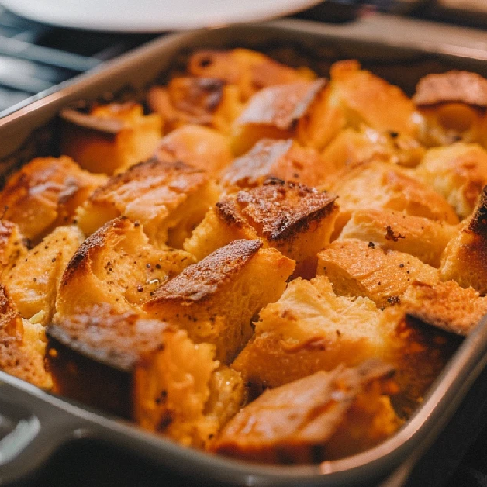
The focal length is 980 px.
Query: How far does the camera sit from the bread cube at pixel (143,372)?
A: 119 millimeters
B: 248 millimeters
Result: B: 248 millimeters
